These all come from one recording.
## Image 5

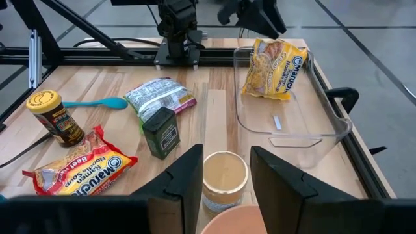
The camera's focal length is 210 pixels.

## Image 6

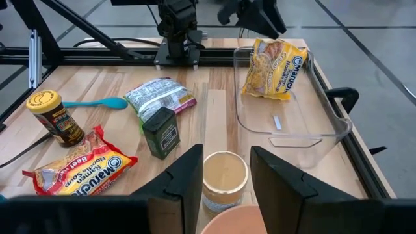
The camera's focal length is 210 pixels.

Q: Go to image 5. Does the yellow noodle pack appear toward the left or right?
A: right
